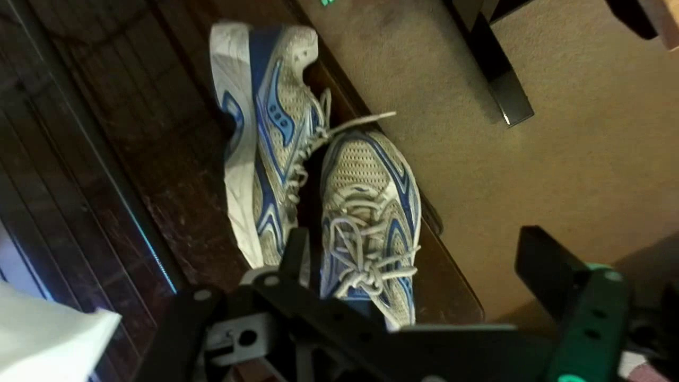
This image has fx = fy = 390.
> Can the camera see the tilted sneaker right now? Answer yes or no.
Yes
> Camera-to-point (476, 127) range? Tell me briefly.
Looks like 117.5 centimetres.
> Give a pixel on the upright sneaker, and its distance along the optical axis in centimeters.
(371, 201), 39.1 centimetres
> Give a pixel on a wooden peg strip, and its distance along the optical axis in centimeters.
I can't answer that: there isn't a wooden peg strip in the photo.
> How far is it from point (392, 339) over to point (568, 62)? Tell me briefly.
About 126.8 centimetres.
